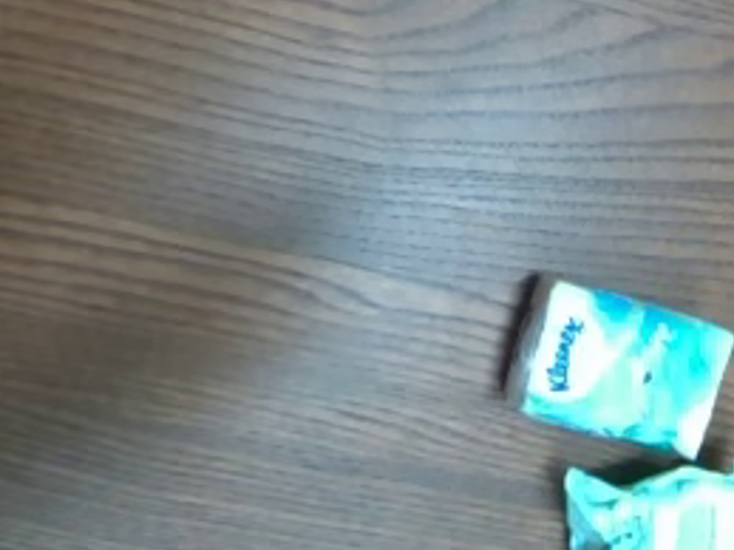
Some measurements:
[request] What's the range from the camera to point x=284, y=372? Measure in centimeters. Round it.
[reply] 36
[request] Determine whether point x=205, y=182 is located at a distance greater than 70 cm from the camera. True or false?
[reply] false
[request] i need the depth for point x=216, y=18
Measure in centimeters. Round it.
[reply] 34
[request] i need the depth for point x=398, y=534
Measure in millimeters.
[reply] 372
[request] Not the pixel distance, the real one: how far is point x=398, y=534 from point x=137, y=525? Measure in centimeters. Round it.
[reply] 10
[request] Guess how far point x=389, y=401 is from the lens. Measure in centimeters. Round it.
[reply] 37
